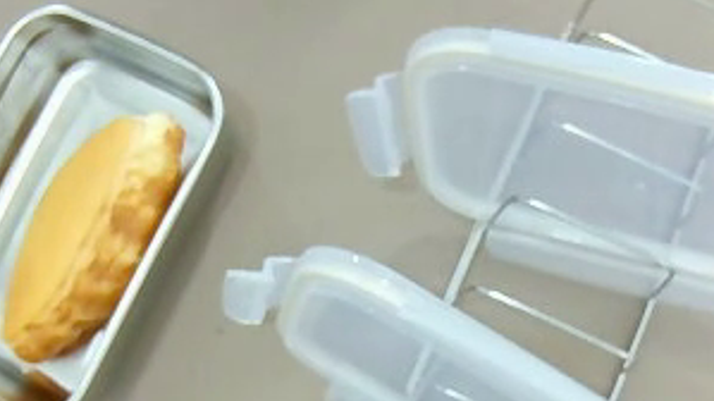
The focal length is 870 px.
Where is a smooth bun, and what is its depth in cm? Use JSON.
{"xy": [96, 230], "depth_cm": 39.8}
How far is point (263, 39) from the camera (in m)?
0.46
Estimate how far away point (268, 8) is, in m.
0.46
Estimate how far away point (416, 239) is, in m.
0.43
